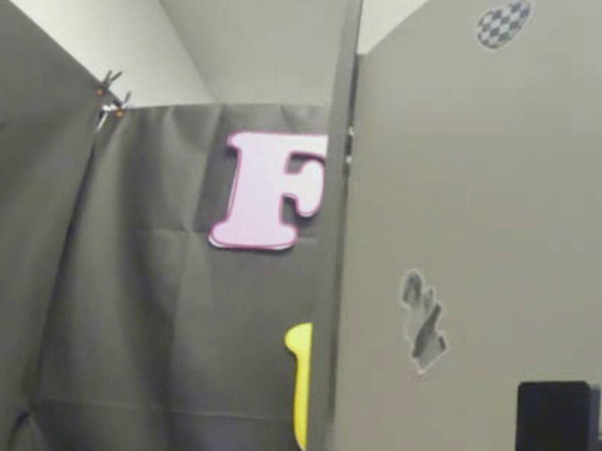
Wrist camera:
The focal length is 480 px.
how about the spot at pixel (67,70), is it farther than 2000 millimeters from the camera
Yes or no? No
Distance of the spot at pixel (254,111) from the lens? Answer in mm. 1316 millimeters
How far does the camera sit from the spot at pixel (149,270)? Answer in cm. 100.8 centimeters
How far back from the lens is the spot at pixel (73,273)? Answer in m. 0.993 meters
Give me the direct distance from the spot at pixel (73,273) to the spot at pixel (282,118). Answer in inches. 28.0 inches
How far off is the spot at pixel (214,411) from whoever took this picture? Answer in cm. 83.6 centimeters
